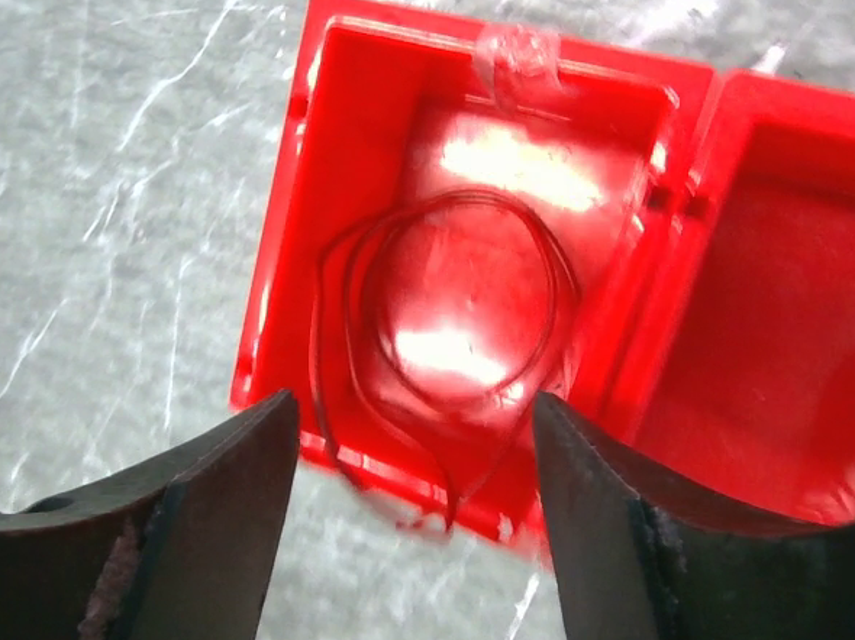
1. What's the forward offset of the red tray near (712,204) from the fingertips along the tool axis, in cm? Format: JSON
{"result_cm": 4.0}
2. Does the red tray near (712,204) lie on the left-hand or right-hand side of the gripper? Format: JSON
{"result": "right"}
